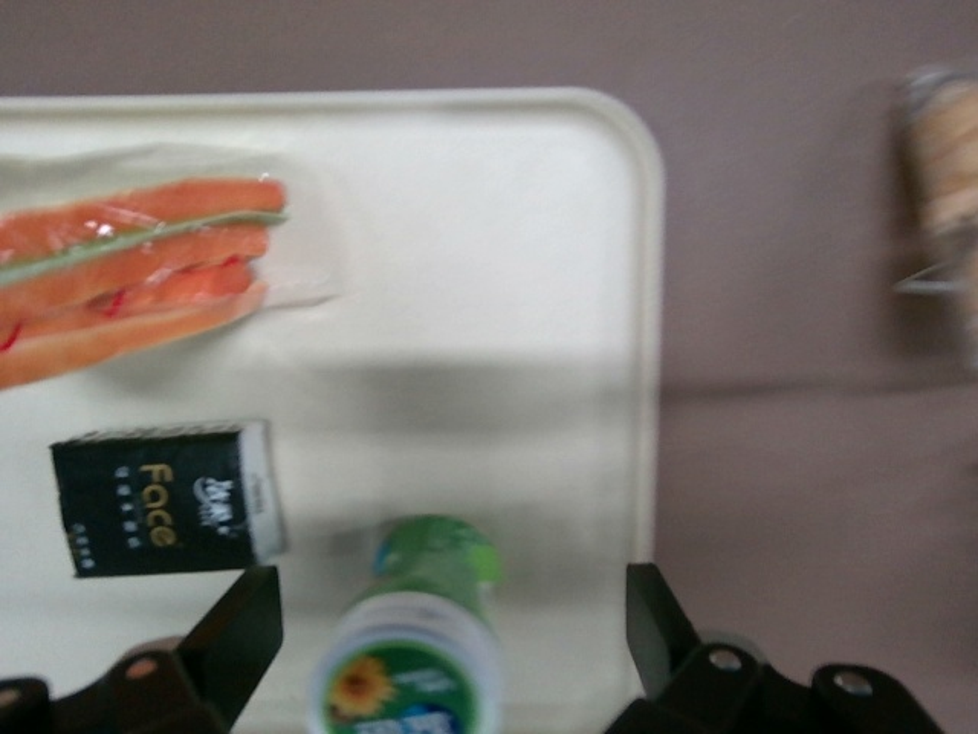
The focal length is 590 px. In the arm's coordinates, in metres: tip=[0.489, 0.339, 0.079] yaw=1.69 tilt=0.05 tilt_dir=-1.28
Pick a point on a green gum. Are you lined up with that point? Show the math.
Green gum: pixel (414, 650)
Where the gripper would land: (482, 471)
Gap right in the picture ≈ -0.013 m
Gap up in the picture ≈ -0.024 m
Picture right, in the arm's axes = (cos(yaw), sin(yaw)) = (cos(1.69), sin(1.69)) = (-0.119, 0.993)
Picture up, in the arm's axes = (-sin(yaw), cos(yaw)) = (-0.993, -0.119)
Move = gap right · picture right + gap up · picture up = -0.013 · (-0.119, 0.993) + (-0.024) · (-0.993, -0.119) = (0.025, -0.010) m
New position = tip + move = (0.489, 0.339) + (0.025, -0.010) = (0.514, 0.329) m
Length of the move = √(0.025² + (-0.010)²) = 0.027 m
Lined up (within 0.02 m)? 0.027 ≥ 0.02, so no
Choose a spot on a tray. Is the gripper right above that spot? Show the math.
Tray: pixel (460, 230)
Where the gripper would land: (482, 471)
Gap right in the picture ≈ -0.006 m
Gap up in the picture ≈ 0.095 m
Picture right, in the arm's axes = (cos(yaw), sin(yaw)) = (cos(1.69), sin(1.69)) = (-0.119, 0.993)
Picture up, in the arm's axes = (-sin(yaw), cos(yaw)) = (-0.993, -0.119)
Move = gap right · picture right + gap up · picture up = -0.006 · (-0.119, 0.993) + 0.095 · (-0.993, -0.119) = (-0.094, -0.017) m
New position = tip + move = (0.489, 0.339) + (-0.094, -0.017) = (0.395, 0.322) m
Length of the move = √((-0.094)² + (-0.017)²) = 0.096 m
Lined up (within 0.02 m)? 0.096 ≥ 0.02, so no
